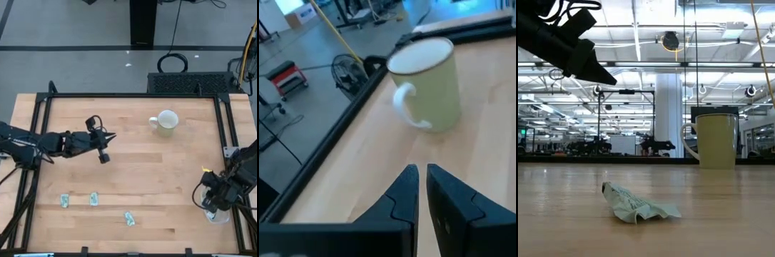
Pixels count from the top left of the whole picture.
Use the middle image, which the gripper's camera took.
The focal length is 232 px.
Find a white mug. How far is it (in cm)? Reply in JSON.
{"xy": [425, 83], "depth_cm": 30.0}
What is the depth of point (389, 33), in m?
3.461
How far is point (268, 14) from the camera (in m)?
5.177
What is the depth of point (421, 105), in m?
0.328
